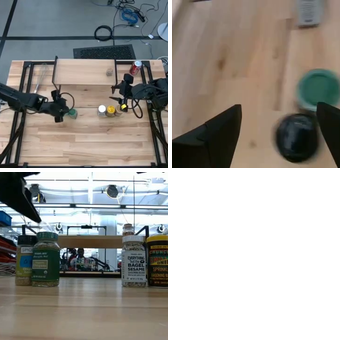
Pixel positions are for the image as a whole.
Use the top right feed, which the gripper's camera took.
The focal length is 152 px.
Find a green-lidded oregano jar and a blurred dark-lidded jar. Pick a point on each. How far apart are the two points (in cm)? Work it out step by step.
Green-lidded oregano jar: at (320, 88), depth: about 14.4 cm
Blurred dark-lidded jar: at (297, 136), depth: about 13.4 cm
Difference in the image plane: about 4.9 cm
Depth difference = 14.4 - 13.4 = 1.0 cm
Straight-line distance = sqrt(difference in the image plane^2 + depth difference^2) = sqrt(4.9^2 + 1.0^2) = 5.0 cm
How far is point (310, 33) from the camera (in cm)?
29.2
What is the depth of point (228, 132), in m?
0.082
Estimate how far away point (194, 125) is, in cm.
28.5
